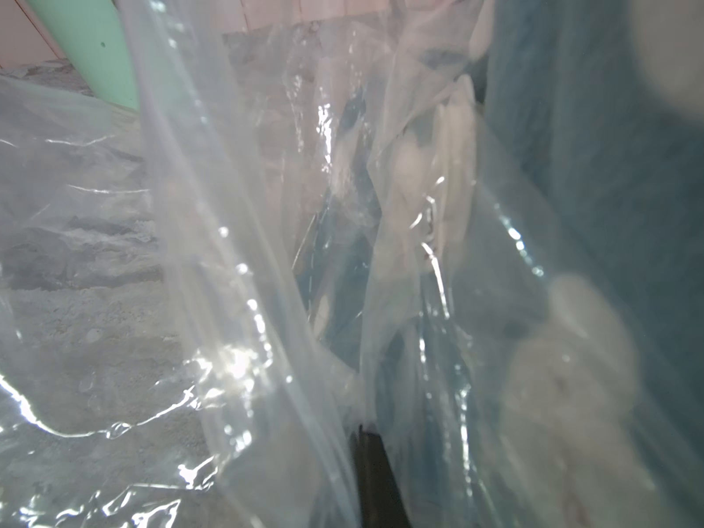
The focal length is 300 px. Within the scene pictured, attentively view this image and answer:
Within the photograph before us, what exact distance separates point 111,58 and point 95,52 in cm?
1.1

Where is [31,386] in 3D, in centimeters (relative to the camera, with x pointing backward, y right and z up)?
(-18.4, -19.8, -7.0)

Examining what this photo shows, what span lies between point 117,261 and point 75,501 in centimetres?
14.1

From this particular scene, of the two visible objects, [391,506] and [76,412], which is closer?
[391,506]

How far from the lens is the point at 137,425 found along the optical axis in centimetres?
17.2

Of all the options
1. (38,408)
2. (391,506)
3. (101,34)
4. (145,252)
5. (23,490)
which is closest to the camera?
(391,506)

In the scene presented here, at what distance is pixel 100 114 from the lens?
0.30m

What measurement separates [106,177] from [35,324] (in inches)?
4.93

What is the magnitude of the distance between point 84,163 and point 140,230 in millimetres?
104

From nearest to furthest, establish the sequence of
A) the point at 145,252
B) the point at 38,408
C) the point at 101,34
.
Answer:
the point at 38,408
the point at 145,252
the point at 101,34

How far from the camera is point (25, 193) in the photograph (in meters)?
0.26

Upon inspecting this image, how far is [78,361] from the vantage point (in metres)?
0.19

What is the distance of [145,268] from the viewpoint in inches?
8.76

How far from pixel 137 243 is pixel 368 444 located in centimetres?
23.8

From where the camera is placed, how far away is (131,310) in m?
0.21

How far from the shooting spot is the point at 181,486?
0.517 feet

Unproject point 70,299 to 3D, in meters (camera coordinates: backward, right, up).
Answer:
(-0.212, -0.198, -0.024)

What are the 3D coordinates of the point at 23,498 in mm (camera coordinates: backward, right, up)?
(-155, -172, -115)

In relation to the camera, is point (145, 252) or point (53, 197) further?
point (53, 197)

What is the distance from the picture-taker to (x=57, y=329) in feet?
0.66

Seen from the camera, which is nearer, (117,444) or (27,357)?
(117,444)

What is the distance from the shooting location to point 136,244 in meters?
0.23

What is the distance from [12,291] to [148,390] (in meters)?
0.14
